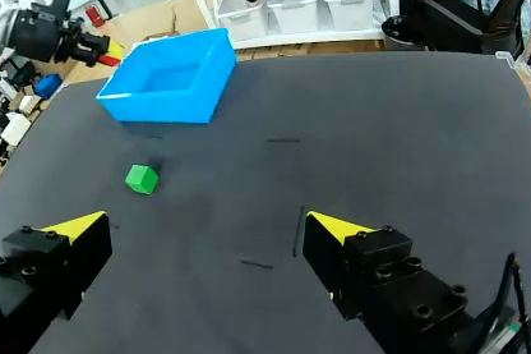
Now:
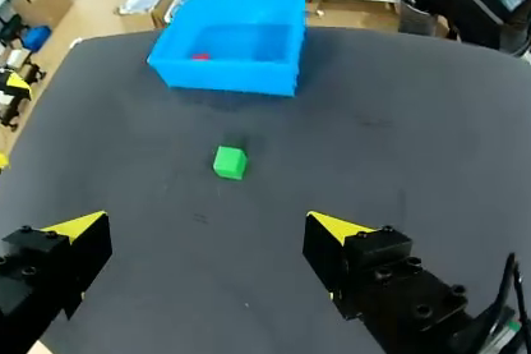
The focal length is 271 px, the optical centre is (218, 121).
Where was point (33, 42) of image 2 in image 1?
[44, 89]
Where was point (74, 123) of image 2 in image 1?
[48, 151]
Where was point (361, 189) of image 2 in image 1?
[256, 205]
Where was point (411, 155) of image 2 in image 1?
[319, 170]
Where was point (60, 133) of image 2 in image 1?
[37, 159]
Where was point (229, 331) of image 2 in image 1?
[121, 329]
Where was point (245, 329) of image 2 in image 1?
[134, 329]
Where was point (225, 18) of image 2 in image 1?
[170, 60]
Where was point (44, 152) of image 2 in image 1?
[23, 174]
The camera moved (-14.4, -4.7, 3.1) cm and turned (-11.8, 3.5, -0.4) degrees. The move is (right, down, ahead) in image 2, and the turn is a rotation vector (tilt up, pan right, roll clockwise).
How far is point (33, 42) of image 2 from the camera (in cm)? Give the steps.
Same point in image 1: (44, 89)
Lens distortion: too large to triangulate
Estimated depth ≈ 243.5 cm
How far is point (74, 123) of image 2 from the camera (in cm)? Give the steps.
Same point in image 1: (48, 151)
Lens distortion: too large to triangulate
Estimated depth ≈ 49.5 cm
